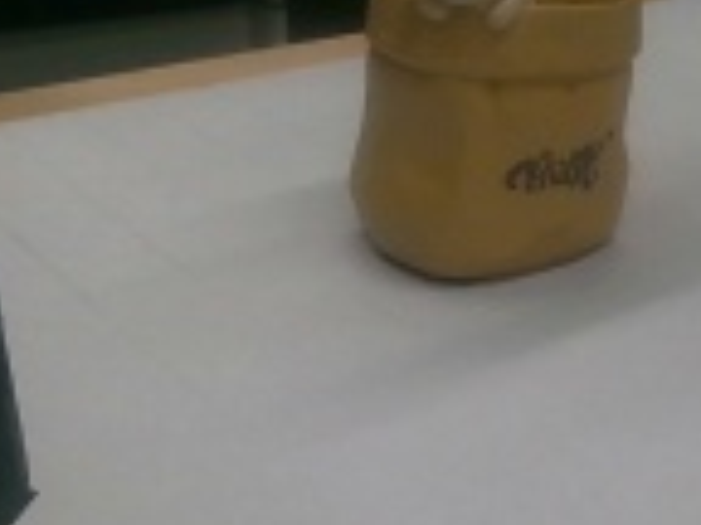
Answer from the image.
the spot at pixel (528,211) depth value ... 0.43 metres.
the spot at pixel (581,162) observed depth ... 0.43 metres.
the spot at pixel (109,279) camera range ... 0.43 metres.
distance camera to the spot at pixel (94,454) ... 0.33 metres.
